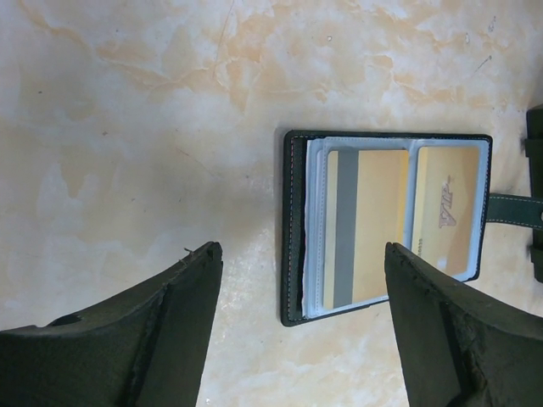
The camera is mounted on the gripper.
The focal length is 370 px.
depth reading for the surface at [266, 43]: 17 cm.
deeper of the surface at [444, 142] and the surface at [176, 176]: The surface at [444, 142].
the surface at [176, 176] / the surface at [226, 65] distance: 5 cm.
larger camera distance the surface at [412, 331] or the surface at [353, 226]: The surface at [353, 226].
